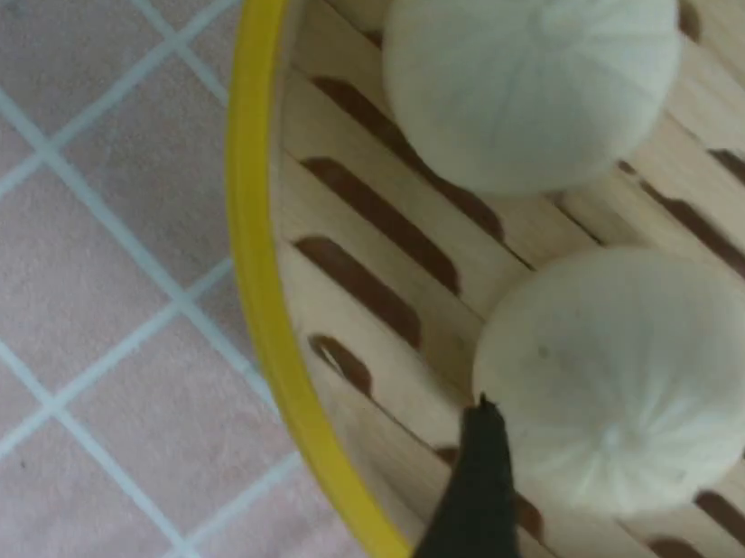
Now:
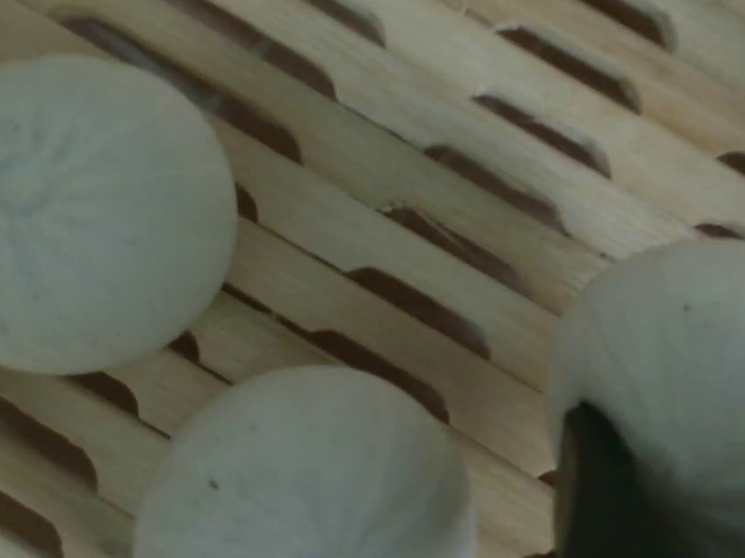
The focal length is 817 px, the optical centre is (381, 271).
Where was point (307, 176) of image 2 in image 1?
[703, 56]
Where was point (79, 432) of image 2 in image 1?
[456, 240]
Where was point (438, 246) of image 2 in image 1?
out of view
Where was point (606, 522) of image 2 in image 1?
on the gripper
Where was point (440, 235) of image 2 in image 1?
out of view
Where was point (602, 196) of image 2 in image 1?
out of view
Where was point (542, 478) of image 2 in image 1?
out of view
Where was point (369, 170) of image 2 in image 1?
out of view
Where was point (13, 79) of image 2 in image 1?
out of view
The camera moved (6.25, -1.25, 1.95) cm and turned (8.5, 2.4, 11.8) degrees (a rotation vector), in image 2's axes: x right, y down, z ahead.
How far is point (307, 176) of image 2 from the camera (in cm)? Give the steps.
In image 1: (703, 56)
Lens distortion: small
Without the rotation = (703, 56) rotated by (-8.5, -2.4, -11.8) degrees = (619, 129)
Shift in x = 619 - 307 = 312 px
Pixels from centre = 619 - 381 = 238 px
Depth = (focal length * move right - pixels from centre * move ahead) / shift = (817 * 6.25 - 238 * 1.95) / 312 = (5106.25 - 464.1) / 312 = 4642.15 / 312 = 14.9 cm
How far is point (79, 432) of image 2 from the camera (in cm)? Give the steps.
In image 1: (456, 240)
Lens distortion: small
Without the rotation = (456, 240) rotated by (-8.5, -2.4, -11.8) degrees = (427, 349)
Shift in x = 427 - 79 = 348 px
Pixels from centre = 427 - 381 = 46 px
Depth = (focal length * move right - pixels from centre * move ahead) / shift = (817 * 6.25 - 46 * 1.95) / 348 = (5106.25 - 89.7) / 348 = 5016.55 / 348 = 14.4 cm
